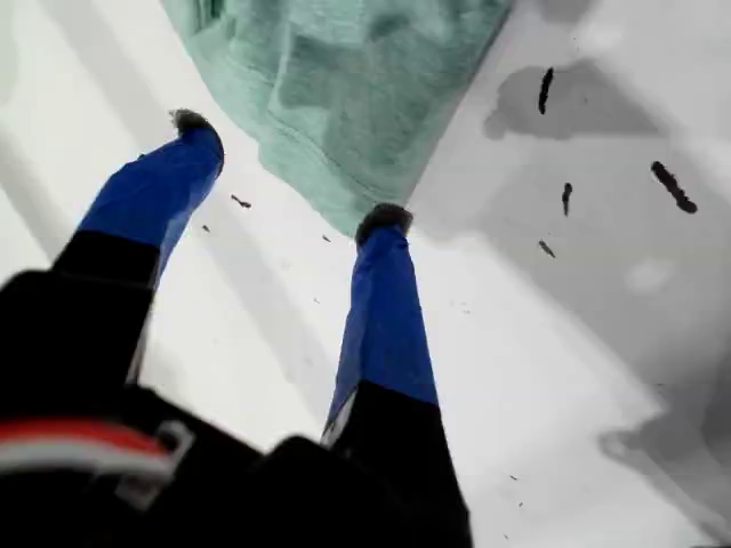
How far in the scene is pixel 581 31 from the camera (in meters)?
0.154

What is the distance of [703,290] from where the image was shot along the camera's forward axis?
17.0cm

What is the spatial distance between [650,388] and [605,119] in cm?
9.6

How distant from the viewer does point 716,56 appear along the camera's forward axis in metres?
0.139

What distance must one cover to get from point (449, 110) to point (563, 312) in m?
0.082

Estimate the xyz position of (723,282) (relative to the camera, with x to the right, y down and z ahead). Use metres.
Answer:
(0.106, 0.002, 0.165)

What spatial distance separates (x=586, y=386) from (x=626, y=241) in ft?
0.205

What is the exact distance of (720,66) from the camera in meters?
0.140

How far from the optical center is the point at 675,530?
217 millimetres

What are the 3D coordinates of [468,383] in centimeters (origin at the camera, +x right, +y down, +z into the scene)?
(4.7, 4.8, 24.6)

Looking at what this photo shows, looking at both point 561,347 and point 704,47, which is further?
point 561,347

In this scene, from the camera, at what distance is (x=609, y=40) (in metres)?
0.152

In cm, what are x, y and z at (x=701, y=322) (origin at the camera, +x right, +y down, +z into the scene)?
(10.5, 1.5, 17.5)

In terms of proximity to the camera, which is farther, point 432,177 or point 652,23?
point 432,177

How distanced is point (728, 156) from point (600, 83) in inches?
1.52

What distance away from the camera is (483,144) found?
0.616 feet

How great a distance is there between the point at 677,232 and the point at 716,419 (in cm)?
6.9

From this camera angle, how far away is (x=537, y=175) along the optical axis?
183 mm

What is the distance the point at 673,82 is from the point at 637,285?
0.209 ft

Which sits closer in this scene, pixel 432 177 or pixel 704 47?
pixel 704 47

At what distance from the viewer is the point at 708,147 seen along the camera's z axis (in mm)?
151
